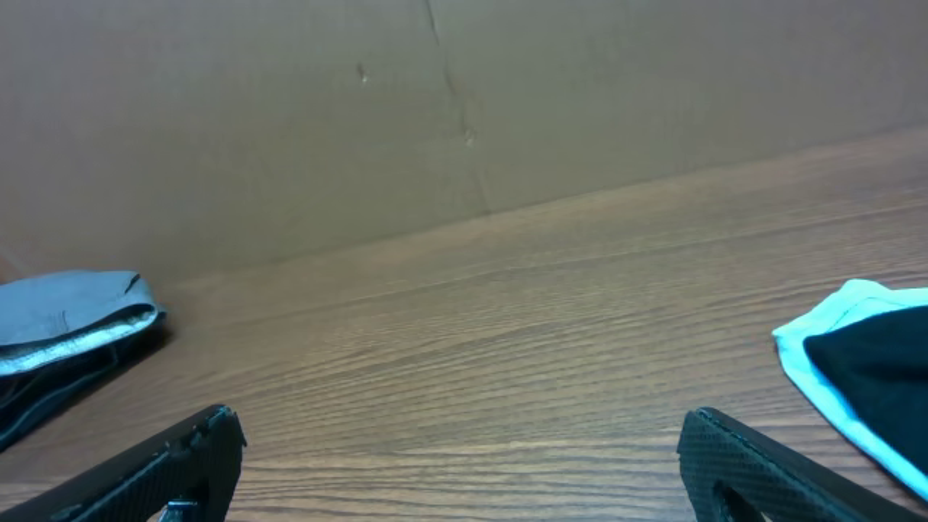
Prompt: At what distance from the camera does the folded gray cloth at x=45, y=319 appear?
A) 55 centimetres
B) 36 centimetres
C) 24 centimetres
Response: A

